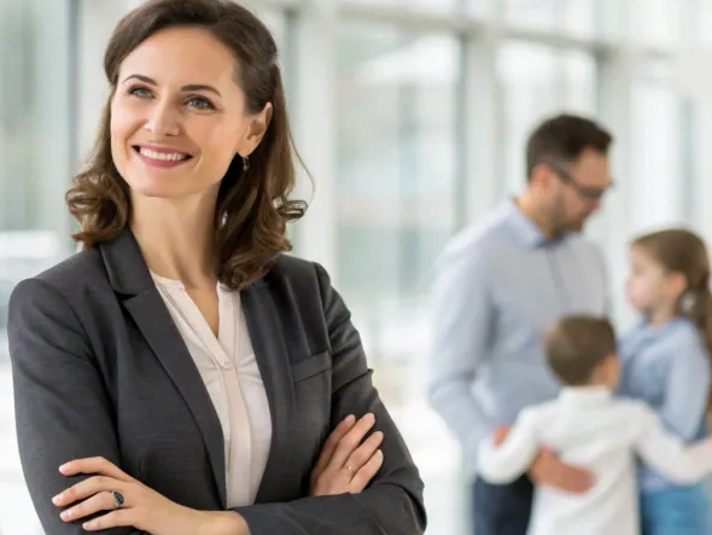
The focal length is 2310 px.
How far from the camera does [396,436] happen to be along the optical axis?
3.48 m

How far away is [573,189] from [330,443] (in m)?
3.40

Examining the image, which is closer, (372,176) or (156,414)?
(156,414)

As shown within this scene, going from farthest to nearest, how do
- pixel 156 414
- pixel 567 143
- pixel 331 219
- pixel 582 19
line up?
pixel 582 19, pixel 331 219, pixel 567 143, pixel 156 414

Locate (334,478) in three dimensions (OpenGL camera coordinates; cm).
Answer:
(-3, -29, -322)

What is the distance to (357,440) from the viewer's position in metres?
3.25

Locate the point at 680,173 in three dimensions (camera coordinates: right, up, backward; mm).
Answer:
(2024, 588, -14429)

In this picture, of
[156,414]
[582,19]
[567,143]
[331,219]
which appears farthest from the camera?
[582,19]

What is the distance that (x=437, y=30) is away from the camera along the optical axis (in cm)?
1031

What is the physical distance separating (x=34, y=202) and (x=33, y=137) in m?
0.20

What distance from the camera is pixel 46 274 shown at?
3.08m

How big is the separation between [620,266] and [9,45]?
6266 mm

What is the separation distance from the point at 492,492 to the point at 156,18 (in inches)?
140

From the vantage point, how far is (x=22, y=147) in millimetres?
7000

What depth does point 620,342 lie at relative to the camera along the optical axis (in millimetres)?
6942

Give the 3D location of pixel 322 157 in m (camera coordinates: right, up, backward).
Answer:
(-0.13, 0.42, -8.95)

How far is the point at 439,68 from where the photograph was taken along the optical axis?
34.4ft

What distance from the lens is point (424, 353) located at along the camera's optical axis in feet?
33.9

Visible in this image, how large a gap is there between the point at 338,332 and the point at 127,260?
419 mm

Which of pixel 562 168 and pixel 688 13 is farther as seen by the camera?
pixel 688 13

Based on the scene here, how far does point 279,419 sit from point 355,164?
656 cm

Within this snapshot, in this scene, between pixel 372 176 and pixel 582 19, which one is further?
pixel 582 19

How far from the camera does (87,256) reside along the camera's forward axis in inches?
124
